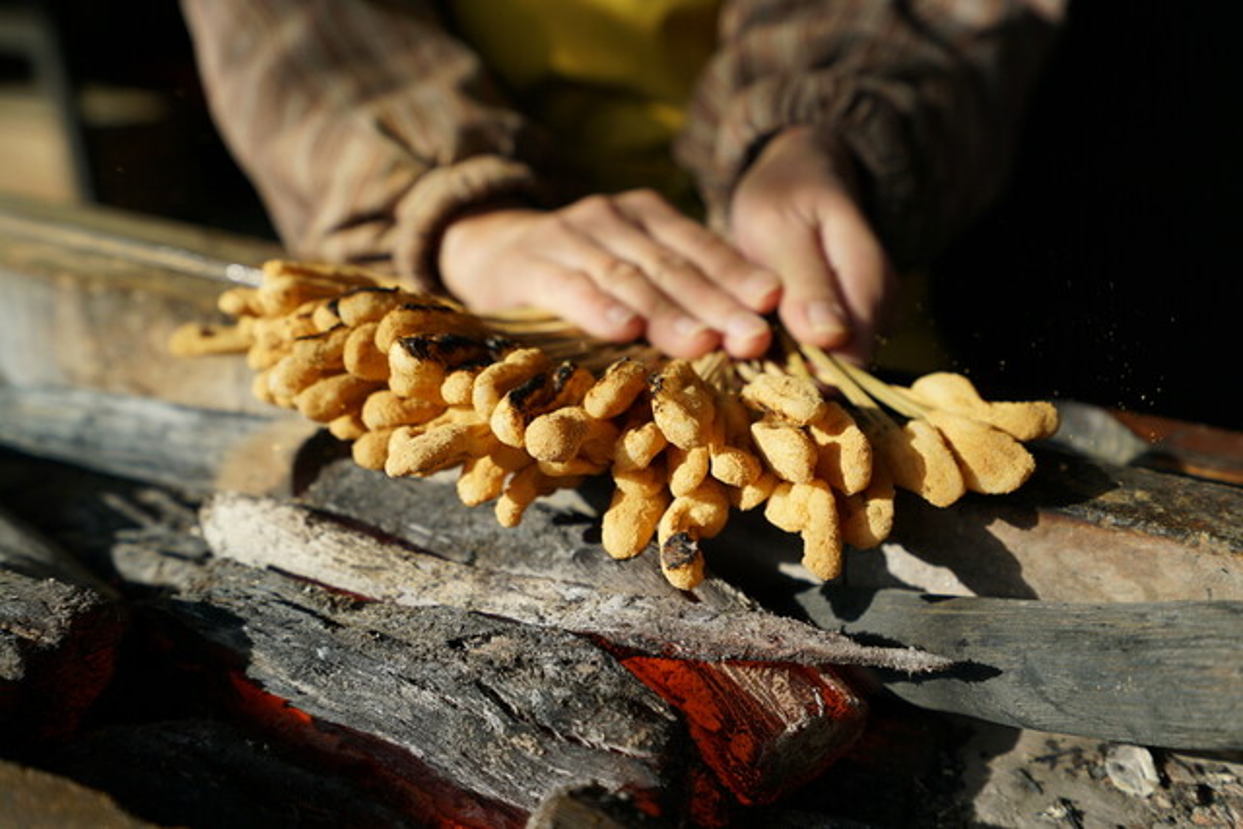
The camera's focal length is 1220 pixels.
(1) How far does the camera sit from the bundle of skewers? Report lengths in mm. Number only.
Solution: 529
